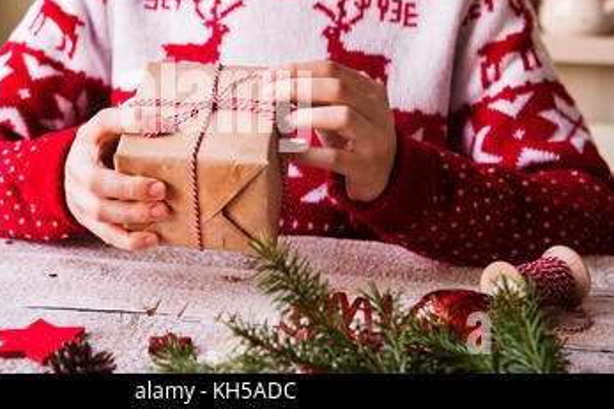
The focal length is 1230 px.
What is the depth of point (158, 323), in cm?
96.7
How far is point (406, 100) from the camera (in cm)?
135.7
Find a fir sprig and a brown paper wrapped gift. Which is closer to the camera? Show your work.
Fir sprig: at (376, 340), depth: about 80.7 cm
Brown paper wrapped gift: at (216, 158), depth: about 92.9 cm
Compare the depths: 80.7 < 92.9
Answer: fir sprig
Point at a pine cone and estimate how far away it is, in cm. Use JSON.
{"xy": [80, 360], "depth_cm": 88.4}
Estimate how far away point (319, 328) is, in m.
0.804
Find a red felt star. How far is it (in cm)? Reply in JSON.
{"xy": [36, 340], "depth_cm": 91.9}
